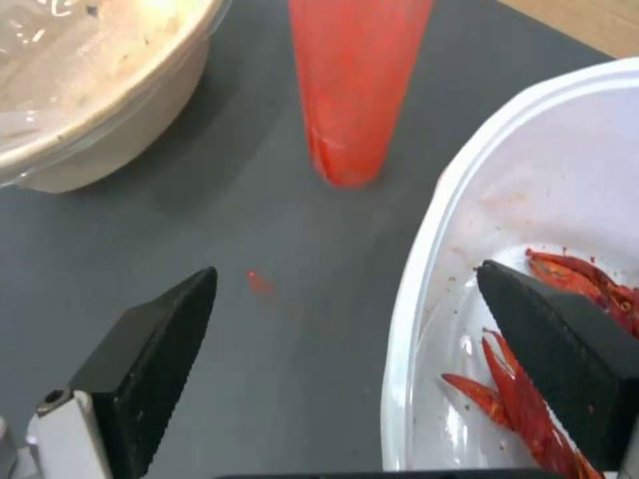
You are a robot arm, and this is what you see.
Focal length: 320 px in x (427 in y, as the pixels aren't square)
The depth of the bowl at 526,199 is 0.17 meters.
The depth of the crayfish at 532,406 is 0.15 meters.
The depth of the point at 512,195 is 0.17 meters.
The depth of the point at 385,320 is 0.19 meters.
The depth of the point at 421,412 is 0.17 meters.
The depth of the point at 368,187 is 0.22 meters.
